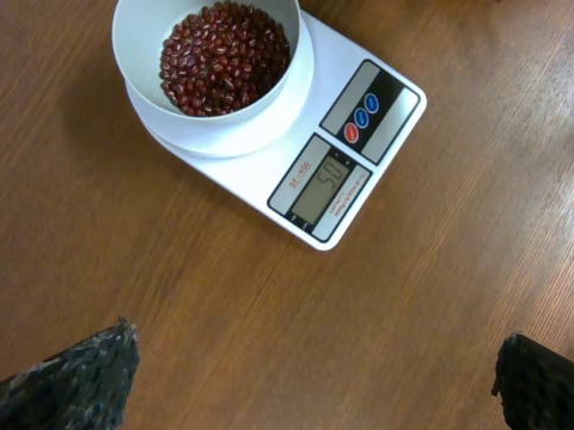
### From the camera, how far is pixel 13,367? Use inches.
Maybe 12.8 inches.

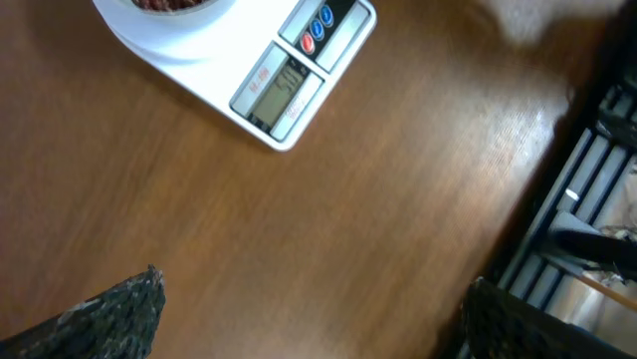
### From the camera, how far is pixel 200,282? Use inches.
Maybe 11.5 inches.

